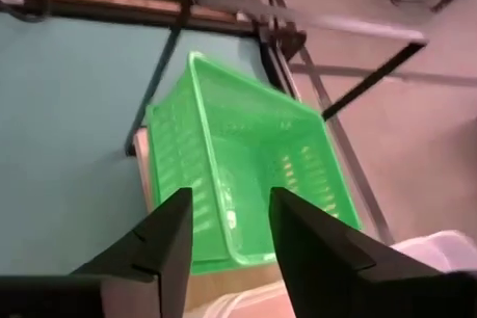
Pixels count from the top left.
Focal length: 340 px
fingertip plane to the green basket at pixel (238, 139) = 7 inches
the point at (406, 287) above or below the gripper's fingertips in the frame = below
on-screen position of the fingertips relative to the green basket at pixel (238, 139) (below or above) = below
